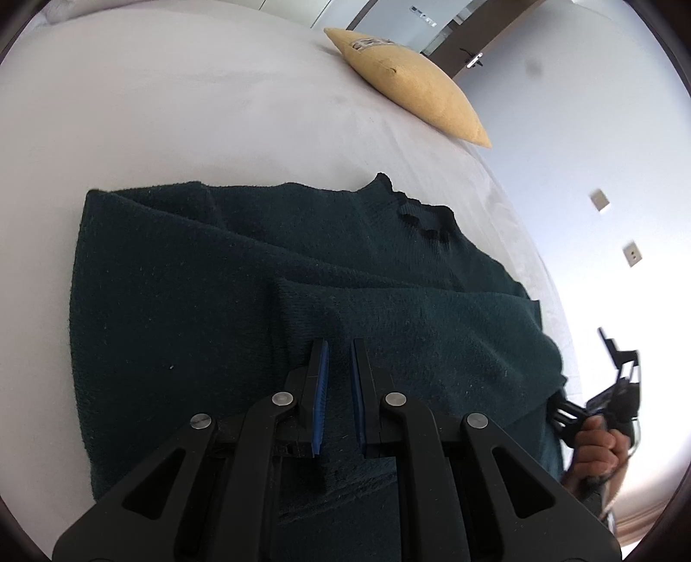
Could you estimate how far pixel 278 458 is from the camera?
2.52 inches

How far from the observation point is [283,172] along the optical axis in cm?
20.1

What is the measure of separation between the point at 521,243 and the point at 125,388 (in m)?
0.645

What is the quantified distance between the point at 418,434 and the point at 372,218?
18.3 cm

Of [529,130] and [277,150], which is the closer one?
[277,150]

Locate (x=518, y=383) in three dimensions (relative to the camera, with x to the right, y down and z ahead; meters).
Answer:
(0.166, 0.097, 0.192)

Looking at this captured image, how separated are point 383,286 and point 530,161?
1750mm

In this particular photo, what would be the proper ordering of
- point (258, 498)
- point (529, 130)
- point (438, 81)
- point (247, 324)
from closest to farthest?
point (258, 498)
point (247, 324)
point (438, 81)
point (529, 130)

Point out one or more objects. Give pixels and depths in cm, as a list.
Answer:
- yellow cushion (415, 91): 43.2 cm
- dark green knit sweater (268, 277): 14.2 cm
- white bed (173, 95): 17.4 cm

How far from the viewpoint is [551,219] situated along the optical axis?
3.759 feet

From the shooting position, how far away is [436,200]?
0.331 metres

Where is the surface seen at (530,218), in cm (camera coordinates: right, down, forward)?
(113.7, -35.7, 125.8)

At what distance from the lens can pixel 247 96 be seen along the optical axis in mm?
231

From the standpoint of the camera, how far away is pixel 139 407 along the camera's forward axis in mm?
85

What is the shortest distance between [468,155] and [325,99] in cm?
47.7

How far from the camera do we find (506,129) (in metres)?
1.361

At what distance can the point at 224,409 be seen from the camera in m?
0.104

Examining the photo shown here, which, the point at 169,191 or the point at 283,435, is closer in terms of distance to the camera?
the point at 283,435
